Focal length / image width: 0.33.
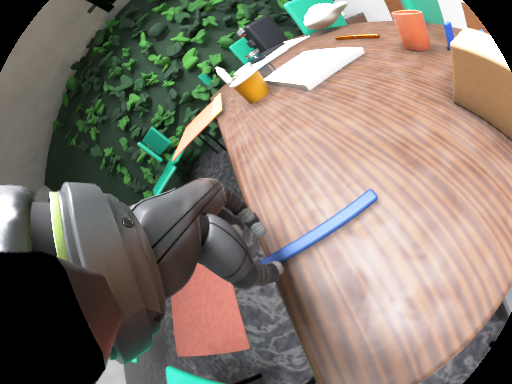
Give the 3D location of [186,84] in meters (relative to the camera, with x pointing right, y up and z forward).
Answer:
(-1.050, 1.624, 2.068)

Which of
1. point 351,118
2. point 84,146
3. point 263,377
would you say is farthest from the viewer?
point 84,146

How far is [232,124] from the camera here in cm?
49.2

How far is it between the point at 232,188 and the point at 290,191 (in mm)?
1504

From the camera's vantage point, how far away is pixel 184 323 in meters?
1.088

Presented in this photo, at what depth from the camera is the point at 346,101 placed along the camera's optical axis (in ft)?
0.751

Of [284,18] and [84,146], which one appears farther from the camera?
[84,146]

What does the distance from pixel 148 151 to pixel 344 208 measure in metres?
2.143

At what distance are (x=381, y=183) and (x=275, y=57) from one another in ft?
3.256

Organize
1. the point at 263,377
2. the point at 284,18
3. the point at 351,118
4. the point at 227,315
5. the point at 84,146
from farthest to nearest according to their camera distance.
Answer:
the point at 84,146, the point at 284,18, the point at 227,315, the point at 263,377, the point at 351,118

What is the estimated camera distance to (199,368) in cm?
74.7

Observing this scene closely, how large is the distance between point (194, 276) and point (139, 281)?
1589 millimetres

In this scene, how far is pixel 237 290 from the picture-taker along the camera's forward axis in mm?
1012

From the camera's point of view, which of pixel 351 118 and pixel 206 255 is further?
pixel 351 118

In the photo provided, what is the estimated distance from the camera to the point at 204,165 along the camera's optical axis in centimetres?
254.9

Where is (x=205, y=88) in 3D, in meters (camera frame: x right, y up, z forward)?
(-0.714, 1.464, 2.028)

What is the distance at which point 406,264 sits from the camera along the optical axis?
0.292 ft

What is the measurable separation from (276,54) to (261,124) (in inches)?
32.60

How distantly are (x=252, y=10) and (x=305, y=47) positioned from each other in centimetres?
209.4

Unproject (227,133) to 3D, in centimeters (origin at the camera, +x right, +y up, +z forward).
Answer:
(-8.3, 17.1, 47.3)

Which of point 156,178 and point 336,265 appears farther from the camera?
point 156,178

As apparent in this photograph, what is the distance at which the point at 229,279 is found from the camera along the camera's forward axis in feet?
0.266

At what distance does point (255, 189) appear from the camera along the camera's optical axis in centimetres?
25.7
